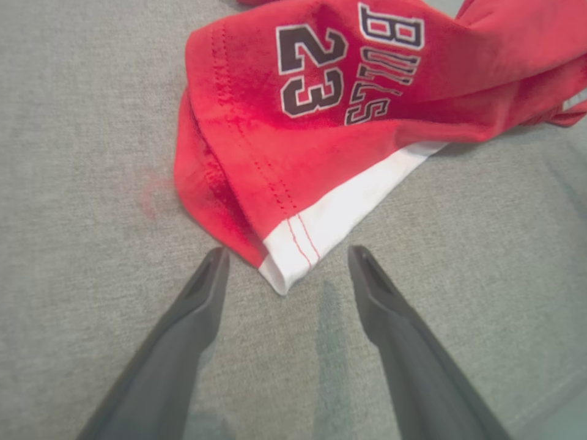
**Question:** Is the spot at (513, 242) nearer the camera than the spot at (262, 245), or is it the reverse?
**Answer:** the spot at (262, 245)

**Question:** What's the depth of the spot at (215, 240) in this frame? In cm, please. Round it.
**Answer:** about 12 centimeters

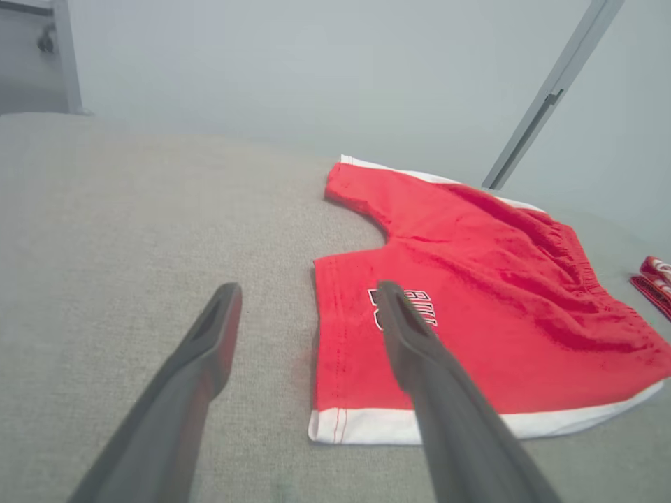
**Question:** Is the spot at (87, 390) nearer the camera than the spot at (251, 331), or is it the reverse?
**Answer:** the spot at (87, 390)

**Question:** What's the depth of the spot at (536, 73) in this frame? In cm, please. Round it.
**Answer:** about 78 centimeters

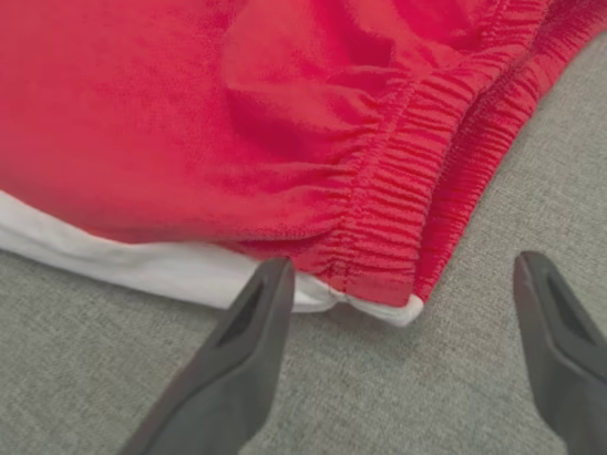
**Question:** What's the depth of the spot at (3, 353) in this frame? In cm, please. Round it.
**Answer:** about 17 centimeters

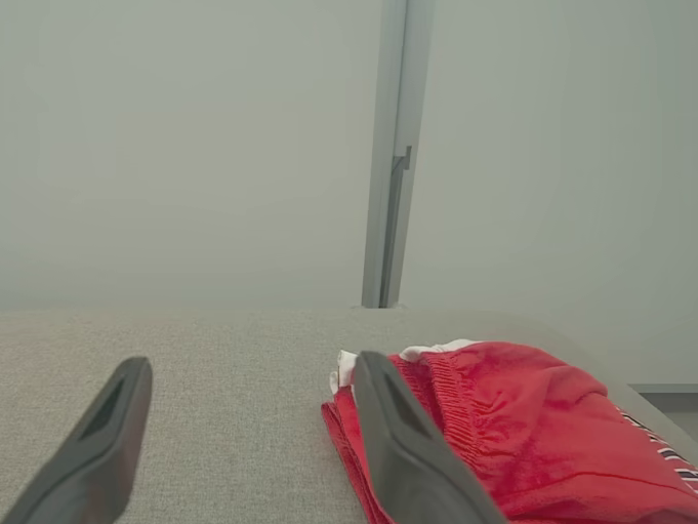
**Question:** What's the depth of the spot at (659, 57) in this frame? In cm, please. Round it.
**Answer:** about 88 centimeters

